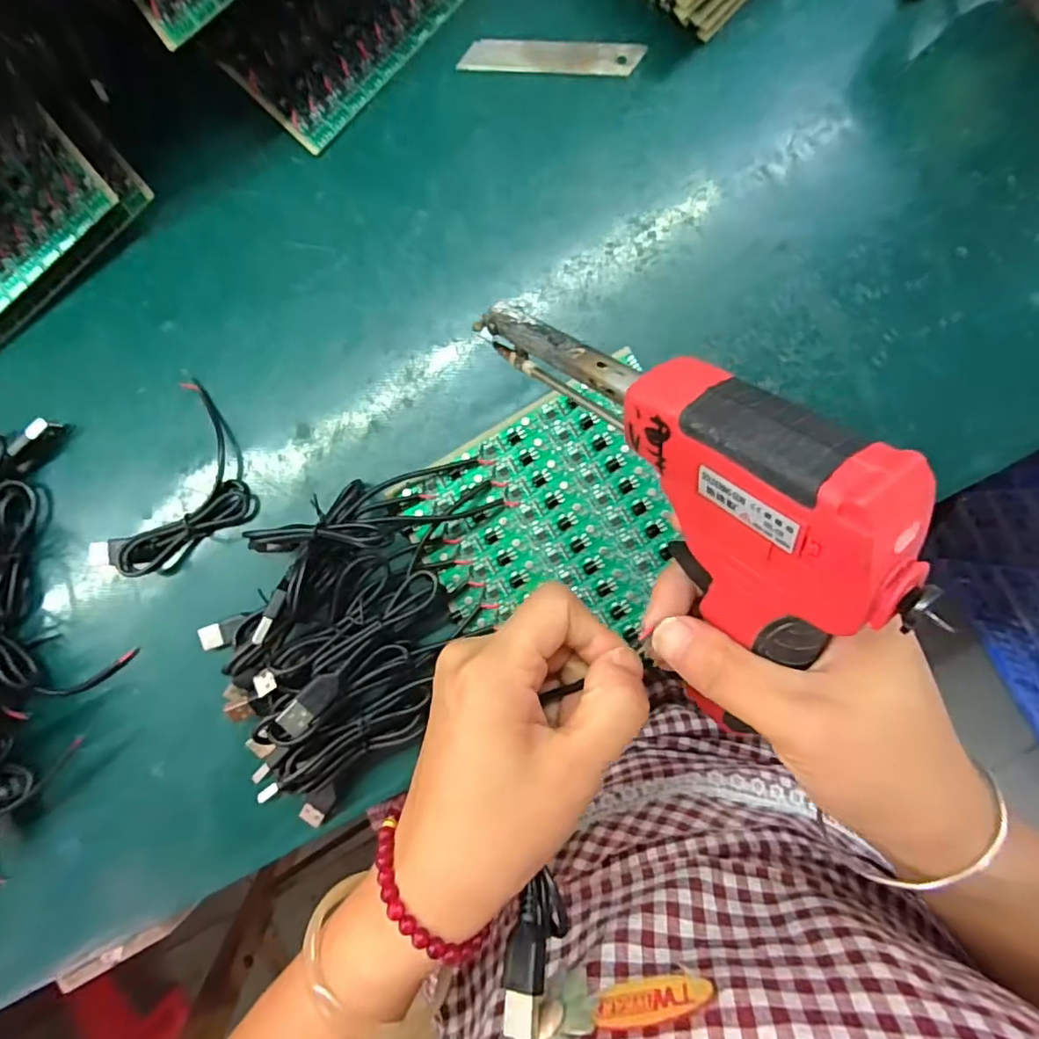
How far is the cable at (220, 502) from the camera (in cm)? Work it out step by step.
Opposite edges: (200, 382), (98, 563)
True size ≈ 11.6 cm
Size in pixels = √((200 − 98)² + (563 − 382)²) = 208 px
Focal length ≈ 570 px
Depth = focal length × true size / size in pixels = 570 × 11.6 / 208 = 31.8 cm
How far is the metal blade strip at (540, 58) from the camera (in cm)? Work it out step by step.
Opposite edges: (463, 54), (640, 61)
True size ≈ 9.8 cm
Size in pixels = √((640 − 463)² + (61 − 54)²) = 177 px
Depth = focal length × true size / size in pixels = 570 × 9.8 / 177 = 31.6 cm
